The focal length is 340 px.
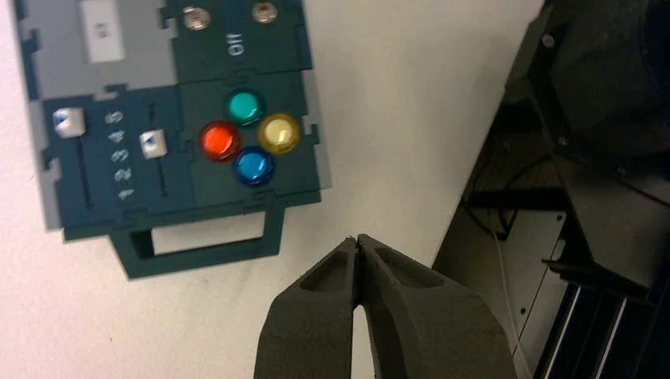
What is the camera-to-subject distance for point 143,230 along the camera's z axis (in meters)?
0.268

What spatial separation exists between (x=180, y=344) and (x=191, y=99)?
0.252 meters

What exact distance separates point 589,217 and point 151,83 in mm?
386

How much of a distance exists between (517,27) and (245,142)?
35.4cm

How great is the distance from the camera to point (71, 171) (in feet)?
0.857

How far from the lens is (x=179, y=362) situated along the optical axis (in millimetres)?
353

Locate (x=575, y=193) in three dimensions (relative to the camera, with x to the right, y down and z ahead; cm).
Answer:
(21.1, 0.3, 29.7)

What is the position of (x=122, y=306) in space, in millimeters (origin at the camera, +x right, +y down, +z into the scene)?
(-217, 120, 346)

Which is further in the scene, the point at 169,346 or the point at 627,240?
the point at 169,346

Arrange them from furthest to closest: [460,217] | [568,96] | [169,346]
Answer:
1. [460,217]
2. [169,346]
3. [568,96]

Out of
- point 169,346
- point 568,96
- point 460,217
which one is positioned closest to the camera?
point 568,96

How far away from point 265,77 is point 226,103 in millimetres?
38

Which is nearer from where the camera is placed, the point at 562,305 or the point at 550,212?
the point at 562,305

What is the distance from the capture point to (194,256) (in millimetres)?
274

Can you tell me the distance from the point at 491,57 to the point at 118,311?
1.630ft

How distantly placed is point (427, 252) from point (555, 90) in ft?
0.669

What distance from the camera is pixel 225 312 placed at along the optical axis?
36.0 centimetres

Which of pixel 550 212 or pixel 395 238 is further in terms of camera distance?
pixel 550 212

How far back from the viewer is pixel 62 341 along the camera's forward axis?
339 millimetres

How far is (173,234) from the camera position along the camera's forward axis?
0.353 m

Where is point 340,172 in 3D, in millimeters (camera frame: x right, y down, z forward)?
(7, -19, 377)

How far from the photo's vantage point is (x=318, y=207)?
37.4 centimetres

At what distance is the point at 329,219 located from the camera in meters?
0.375
